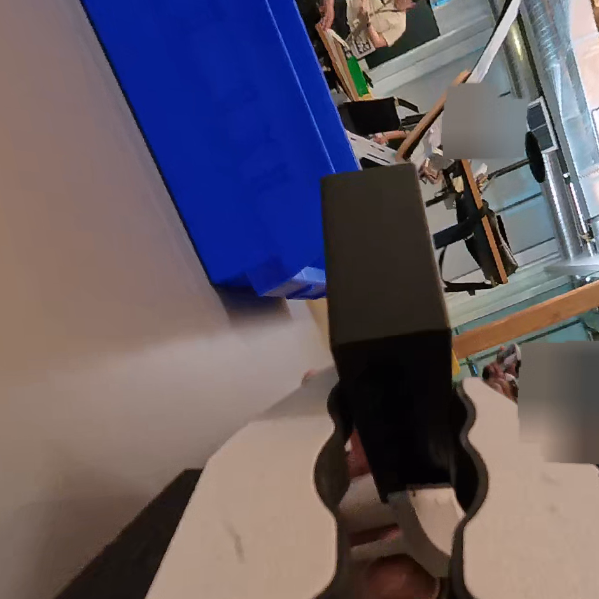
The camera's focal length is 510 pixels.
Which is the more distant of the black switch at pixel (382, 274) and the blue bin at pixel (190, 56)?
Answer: The blue bin is the farther one.
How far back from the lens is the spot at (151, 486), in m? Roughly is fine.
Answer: Around 0.21 m.
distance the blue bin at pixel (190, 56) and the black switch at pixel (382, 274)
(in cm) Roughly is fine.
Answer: It comes to 29 cm.
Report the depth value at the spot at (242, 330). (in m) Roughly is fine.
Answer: Roughly 0.37 m.
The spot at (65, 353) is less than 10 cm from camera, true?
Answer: no
